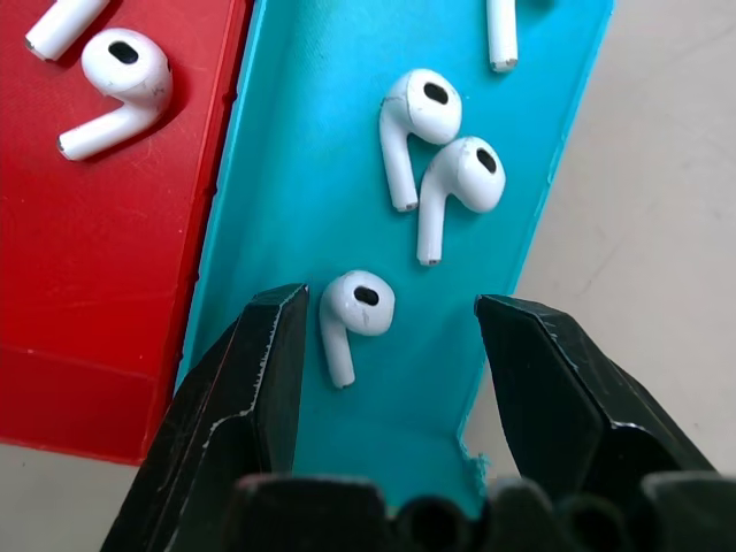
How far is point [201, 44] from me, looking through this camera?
~10.3 centimetres
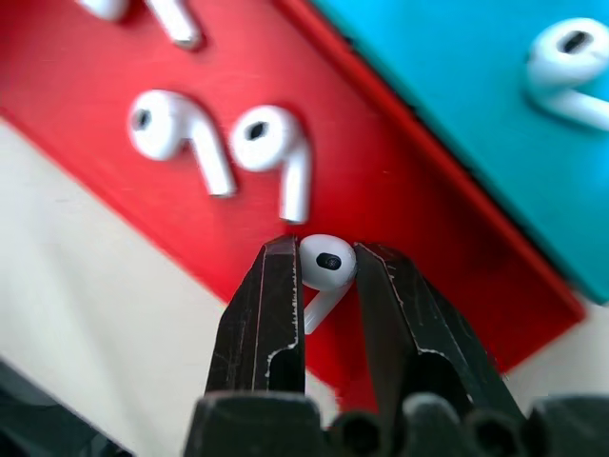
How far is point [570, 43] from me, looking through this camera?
~7.7 centimetres
